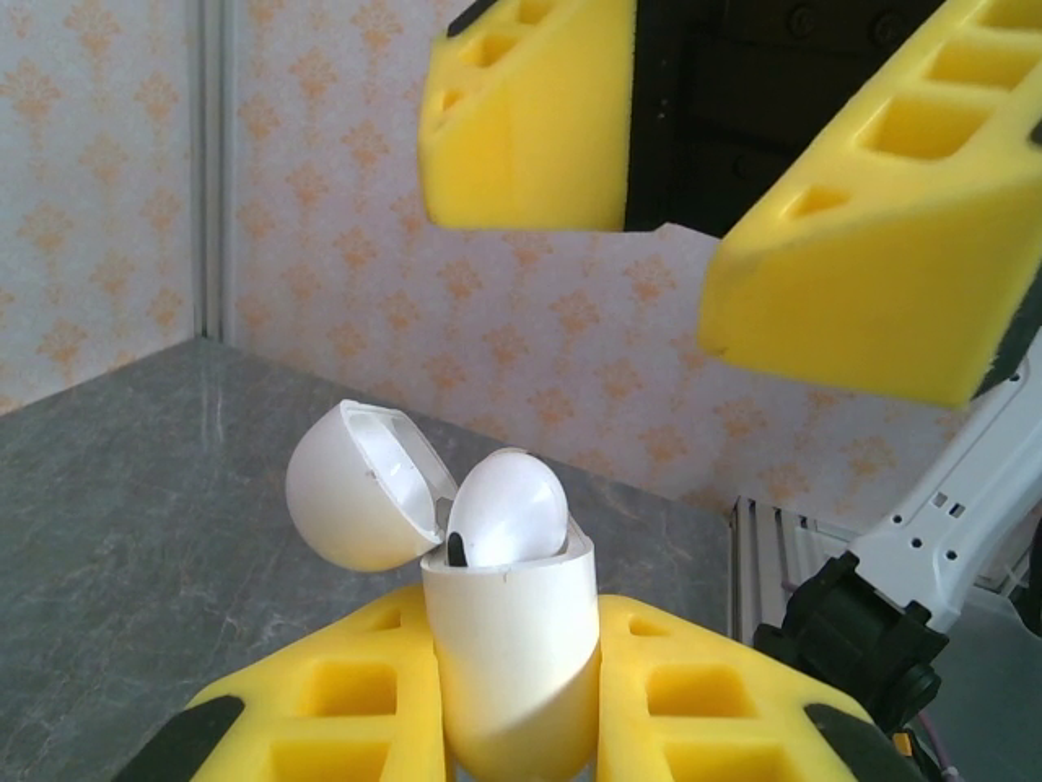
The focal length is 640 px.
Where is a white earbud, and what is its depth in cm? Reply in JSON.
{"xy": [508, 517], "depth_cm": 7.6}
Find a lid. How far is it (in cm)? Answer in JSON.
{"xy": [370, 489], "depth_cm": 7.0}
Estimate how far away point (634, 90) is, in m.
0.13
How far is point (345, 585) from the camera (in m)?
0.51
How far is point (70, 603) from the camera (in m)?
0.44
